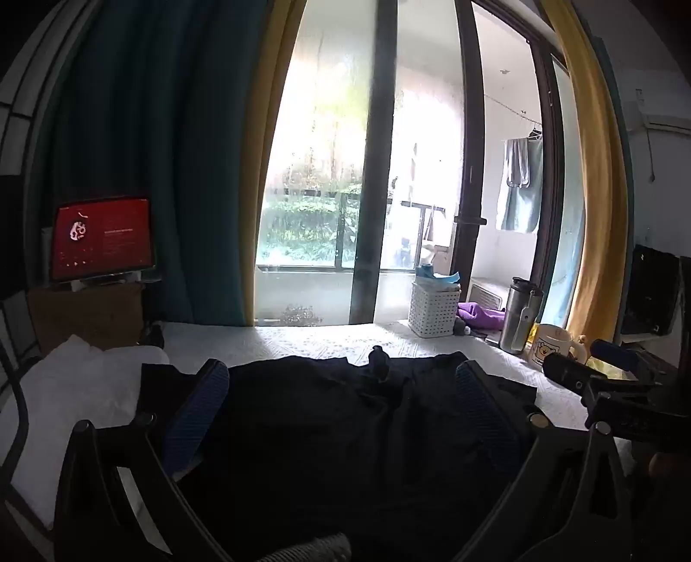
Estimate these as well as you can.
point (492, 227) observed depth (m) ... 2.172
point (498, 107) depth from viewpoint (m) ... 1.612
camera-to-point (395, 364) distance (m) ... 0.465
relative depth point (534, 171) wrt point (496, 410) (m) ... 1.330
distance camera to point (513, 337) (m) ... 0.506
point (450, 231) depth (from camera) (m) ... 0.750
